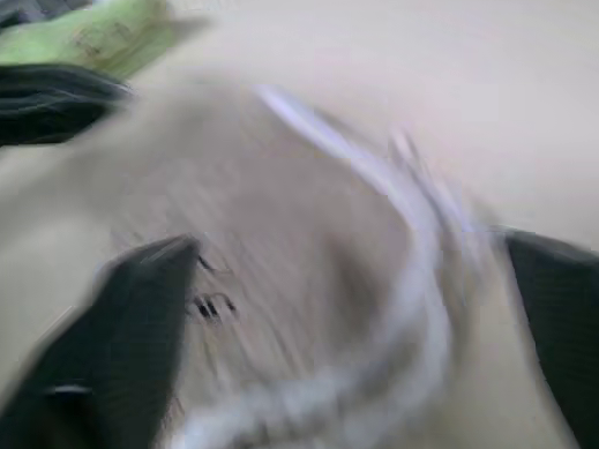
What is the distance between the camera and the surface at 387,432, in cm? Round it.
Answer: ~13cm
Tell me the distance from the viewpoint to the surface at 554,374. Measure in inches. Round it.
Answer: ~3in
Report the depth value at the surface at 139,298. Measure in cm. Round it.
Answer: ~7cm
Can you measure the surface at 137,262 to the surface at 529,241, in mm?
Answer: ~75mm
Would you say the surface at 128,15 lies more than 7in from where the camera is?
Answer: yes
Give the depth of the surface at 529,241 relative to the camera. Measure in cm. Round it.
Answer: ~9cm
